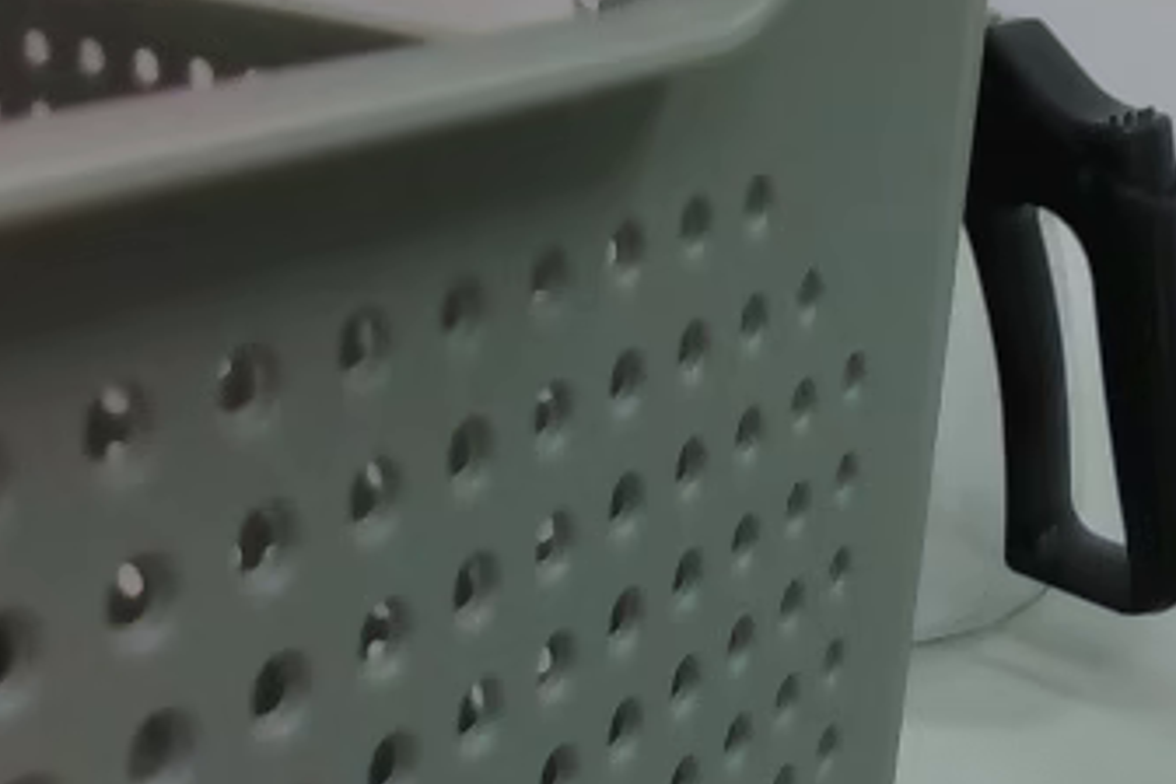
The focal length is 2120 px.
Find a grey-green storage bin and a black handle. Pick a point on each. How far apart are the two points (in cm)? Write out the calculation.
Grey-green storage bin: at (372, 470), depth ≈ 14.2 cm
Black handle: at (1062, 152), depth ≈ 37.3 cm
Offset in the image plane ≈ 10.2 cm
Depth offset = 37.3 - 14.2 = 23.1 cm
Distance = √(offset in the image plane² + depth offset²) = √(10.2² + 23.1²) = 25.3 cm
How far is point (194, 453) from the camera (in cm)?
12.5
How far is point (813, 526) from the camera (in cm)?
20.6
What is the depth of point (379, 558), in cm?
14.4
